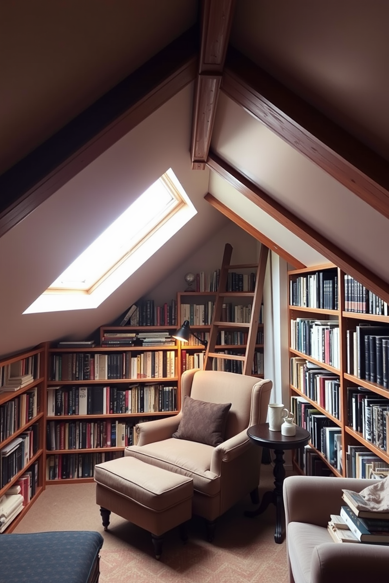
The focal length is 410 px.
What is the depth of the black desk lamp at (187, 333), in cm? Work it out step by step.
Opposite edges: (180, 327), (206, 348)
Physical size ~ 28.7 cm
Size in the image = sqrt((206 - 180)**2 + (348 - 327)**2) = 33 px
Distance = focal length * physical size / size in the image = 410 * 28.7 / 33 = 356.6 cm
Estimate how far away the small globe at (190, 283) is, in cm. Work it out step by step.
Opposite edges: (190, 272), (189, 291)
Physical size ~ 19.9 cm
Size in the image = sqrt((190 - 189)**2 + (291 - 272)**2) = 19 px
Distance = focal length * physical size / size in the image = 410 * 19.9 / 19 = 429.4 cm
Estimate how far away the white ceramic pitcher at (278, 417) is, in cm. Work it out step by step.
Opposite edges: (277, 403), (277, 431)
Physical size ~ 19.6 cm
Size in the image = 431 - 403 = 28 px
Distance = focal length * physical size / size in the image = 410 * 19.6 / 28 = 287.0 cm
